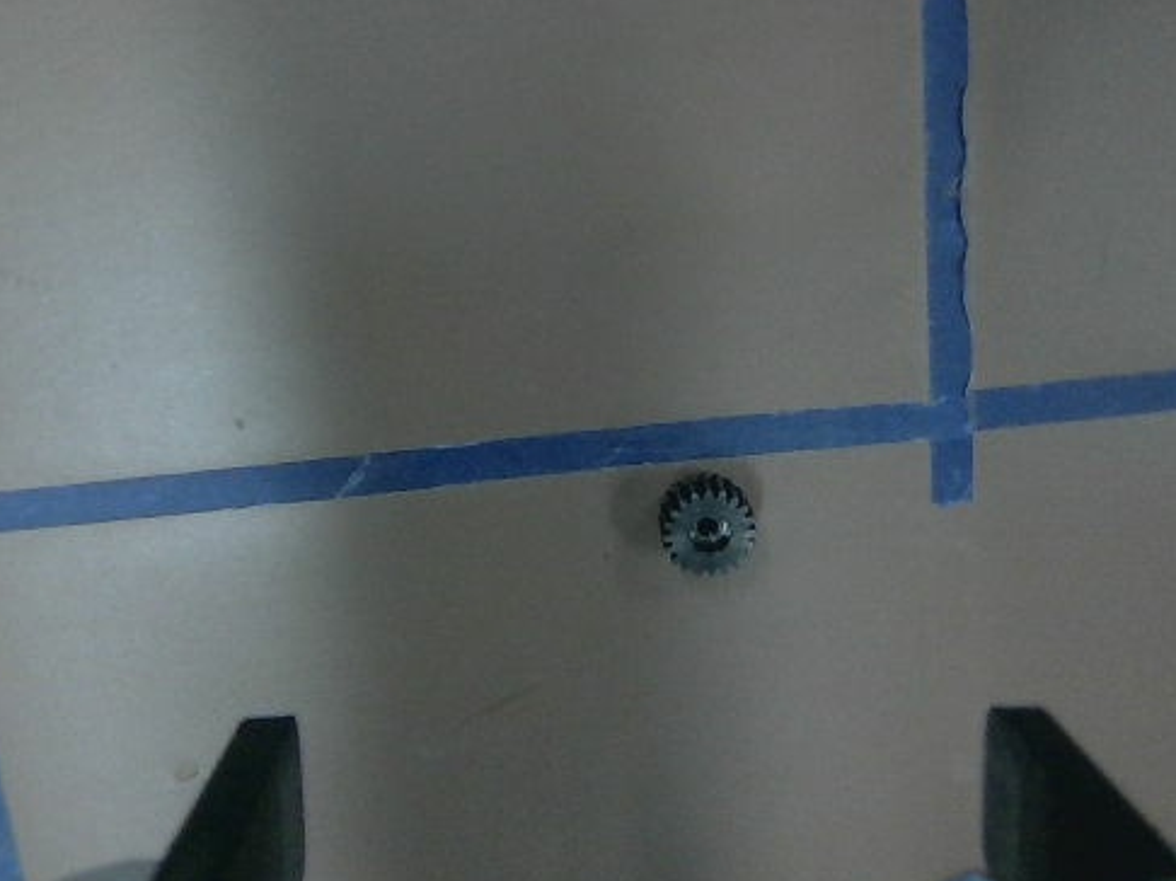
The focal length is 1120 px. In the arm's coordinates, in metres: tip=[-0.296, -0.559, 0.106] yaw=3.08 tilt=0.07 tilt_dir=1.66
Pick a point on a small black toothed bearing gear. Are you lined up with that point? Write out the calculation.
Small black toothed bearing gear: at (705, 511)
Where the gripper would land: (599, 497)
Error right in the picture: about 0.024 m
Error up in the picture: about -0.002 m
Picture right, in the arm's axes = (cos(yaw), sin(yaw)) = (cos(3.08), sin(3.08)) = (-0.998, 0.062)
Picture up, in the arm's axes = (-sin(yaw), cos(yaw)) = (-0.062, -0.998)
Move = error right * picture right + error up * picture up = 0.024 * (-0.998, 0.062) + (-0.002) * (-0.062, -0.998) = (-0.024, 0.003) m
New position = tip + move = (-0.296, -0.559) + (-0.024, 0.003) = (-0.320, -0.556) m
Length of the move = sqrt((-0.024)^2 + 0.003^2) = 0.024 m
Lined up (within 0.02 m)? 0.024 >= 0.02, so no
